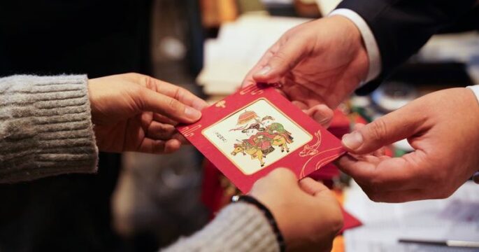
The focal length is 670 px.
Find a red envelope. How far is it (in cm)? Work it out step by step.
Location: (261, 136)
Endpoints: (177, 127), (343, 149)
Apparent span = √((343 − 177)² + (149 − 127)²) = 167 px
Actual span ≈ 16.0 cm
Distance = focal length × actual span ÷ apparent span = 670 × 16.0 ÷ 167 = 64.2 cm
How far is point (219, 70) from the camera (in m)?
0.916
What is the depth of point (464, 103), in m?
0.623
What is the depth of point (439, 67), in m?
0.896
